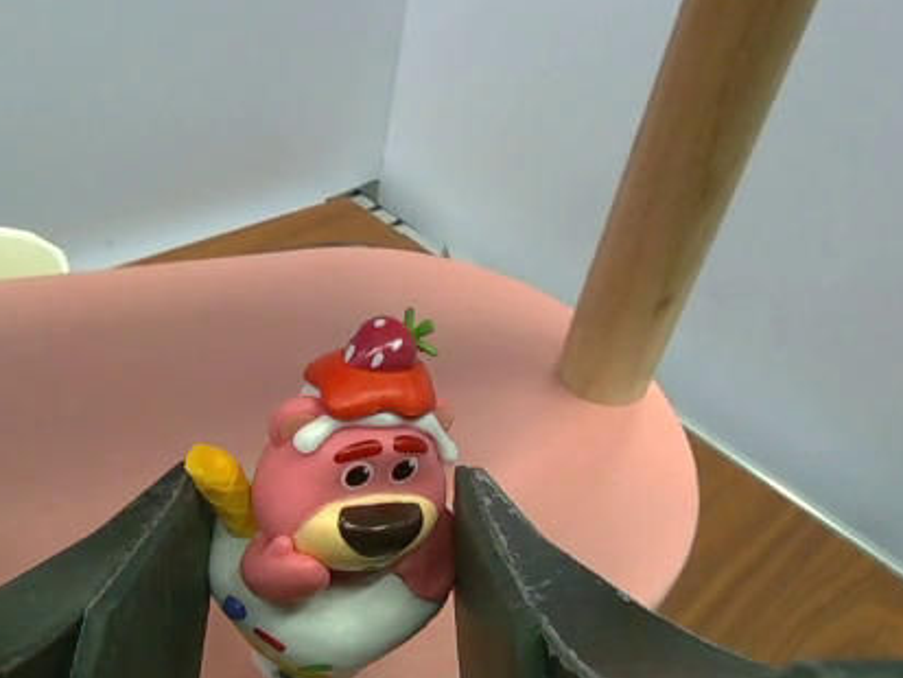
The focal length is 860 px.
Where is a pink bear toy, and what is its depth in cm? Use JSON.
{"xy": [331, 569], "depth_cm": 12.7}
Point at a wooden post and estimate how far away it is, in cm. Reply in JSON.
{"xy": [733, 40], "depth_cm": 19.9}
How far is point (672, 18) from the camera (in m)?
0.546
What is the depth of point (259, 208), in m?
0.731
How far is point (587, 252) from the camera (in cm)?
65.8
